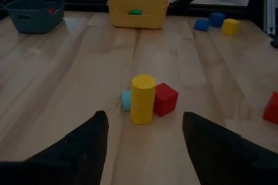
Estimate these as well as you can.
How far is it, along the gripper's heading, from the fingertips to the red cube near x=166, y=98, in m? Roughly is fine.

Around 0.14 meters forward.

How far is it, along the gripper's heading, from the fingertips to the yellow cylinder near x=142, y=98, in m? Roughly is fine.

Around 0.12 meters forward.

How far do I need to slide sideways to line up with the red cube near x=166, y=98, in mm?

It comes to 35 millimeters to the right.

